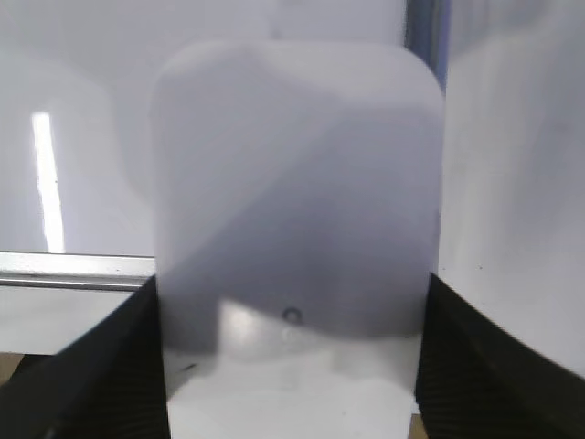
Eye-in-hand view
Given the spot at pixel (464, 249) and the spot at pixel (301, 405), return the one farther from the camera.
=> spot at pixel (464, 249)
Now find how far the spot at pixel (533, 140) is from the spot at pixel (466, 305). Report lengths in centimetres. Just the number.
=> 15.2
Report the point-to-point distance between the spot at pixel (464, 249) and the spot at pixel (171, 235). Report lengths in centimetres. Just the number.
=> 17.5
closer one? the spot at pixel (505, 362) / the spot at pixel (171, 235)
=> spot at pixel (505, 362)
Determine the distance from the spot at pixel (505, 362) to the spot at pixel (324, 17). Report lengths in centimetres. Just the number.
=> 17.7
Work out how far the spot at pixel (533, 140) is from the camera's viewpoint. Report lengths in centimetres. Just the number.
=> 21.5
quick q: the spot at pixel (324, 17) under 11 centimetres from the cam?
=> no
